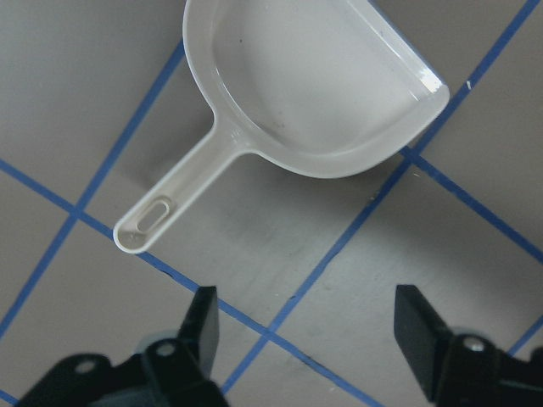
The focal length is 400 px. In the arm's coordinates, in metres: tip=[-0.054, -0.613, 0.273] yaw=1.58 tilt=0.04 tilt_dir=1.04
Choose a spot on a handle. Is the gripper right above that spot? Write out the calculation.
Handle: pixel (193, 174)
Going straight down, the gripper lands at: (287, 186)
Offset right in the image ≈ -0.084 m
Offset up in the image ≈ 0.021 m
Image right, in the arm's axes = (cos(yaw), sin(yaw)) = (cos(1.58), sin(1.58)) = (-0.009, 1.000)
Image up, in the arm's axes = (-sin(yaw), cos(yaw)) = (-1.000, -0.009)
Move = offset right × image right + offset up × image up = -0.084 × (-0.009, 1.000) + 0.021 × (-1.000, -0.009) = (-0.020, -0.084) m
Goal = tip + move = (-0.054, -0.613) + (-0.020, -0.084) = (-0.074, -0.697) m
Distance to move = √((-0.020)² + (-0.084)²) = 0.086 m
Lined up (within 0.02 m)? 0.086 ≥ 0.02, so no
